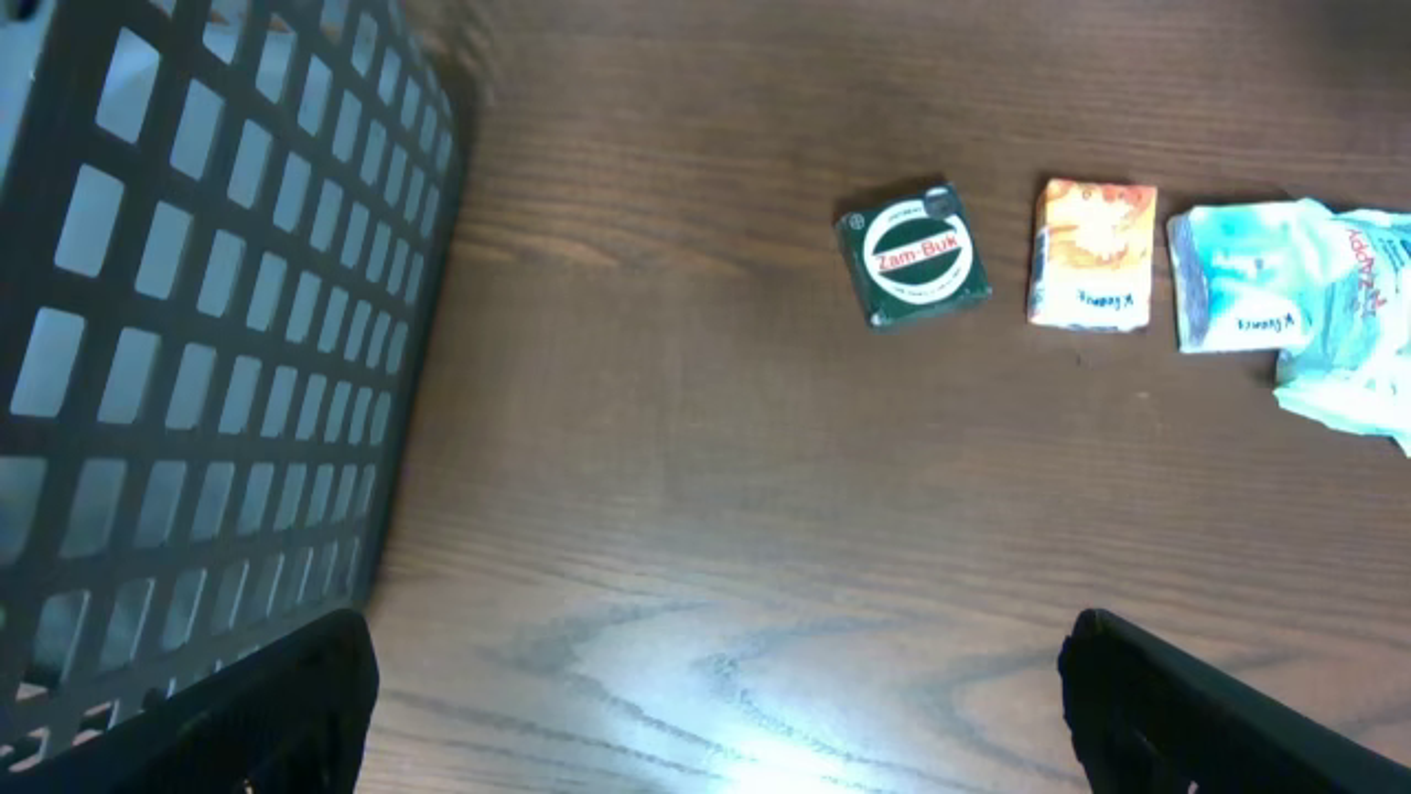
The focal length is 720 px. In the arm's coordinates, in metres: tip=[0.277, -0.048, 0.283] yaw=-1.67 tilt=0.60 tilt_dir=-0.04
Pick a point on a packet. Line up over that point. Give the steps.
Packet: pixel (1090, 290)
Spot straight below the gripper: (732, 542)
Error right in the image ≈ 0.182 m
Error up in the image ≈ 0.129 m
Image right, in the arm's axes = (cos(yaw), sin(yaw)) = (cos(-1.67), sin(-1.67)) = (-0.099, -0.995)
Image up, in the arm's axes = (-sin(yaw), cos(yaw)) = (0.995, -0.099)
Move = error right × image right + error up × image up = 0.182 × (-0.099, -0.995) + 0.129 × (0.995, -0.099) = (0.110, -0.194) m
Goal = tip + move = (0.277, -0.048) + (0.110, -0.194) = (0.387, -0.242) m
Distance to move = √(0.110² + (-0.194)²) = 0.223 m
Lined up already (within 0.02 m)? 0.223 ≥ 0.02, so no
